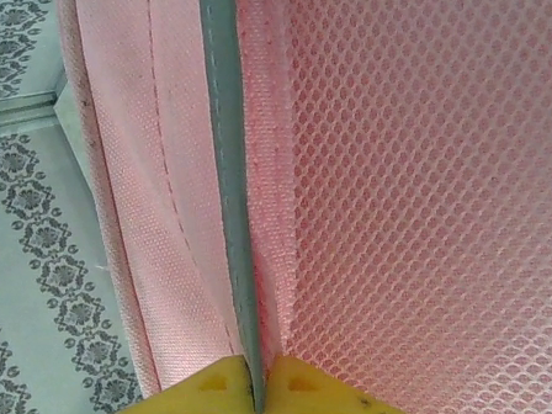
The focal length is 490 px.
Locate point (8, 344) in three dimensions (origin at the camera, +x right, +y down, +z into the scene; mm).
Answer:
(-349, 179, 615)

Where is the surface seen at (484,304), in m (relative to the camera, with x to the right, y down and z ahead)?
(0.040, 0.019, 0.095)

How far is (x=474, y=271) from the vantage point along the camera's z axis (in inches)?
3.74

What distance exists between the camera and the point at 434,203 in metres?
0.098

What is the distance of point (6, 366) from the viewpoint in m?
0.608

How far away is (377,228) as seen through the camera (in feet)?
0.338

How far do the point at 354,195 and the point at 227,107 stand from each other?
46mm

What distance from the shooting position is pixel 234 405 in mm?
72

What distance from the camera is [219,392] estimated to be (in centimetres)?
7.7

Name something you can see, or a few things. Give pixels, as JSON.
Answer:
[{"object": "bag", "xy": [455, 148]}, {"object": "grey trim strip", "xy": [221, 123]}]

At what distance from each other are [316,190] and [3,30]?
0.539 m

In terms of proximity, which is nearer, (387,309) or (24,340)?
(387,309)

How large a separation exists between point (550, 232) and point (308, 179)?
4.7 centimetres

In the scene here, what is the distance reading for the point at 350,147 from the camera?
10.4cm

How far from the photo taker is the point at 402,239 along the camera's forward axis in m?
0.101

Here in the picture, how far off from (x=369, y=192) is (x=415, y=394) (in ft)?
0.141

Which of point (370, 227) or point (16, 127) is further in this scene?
point (16, 127)

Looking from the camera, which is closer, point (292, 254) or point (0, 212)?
point (292, 254)
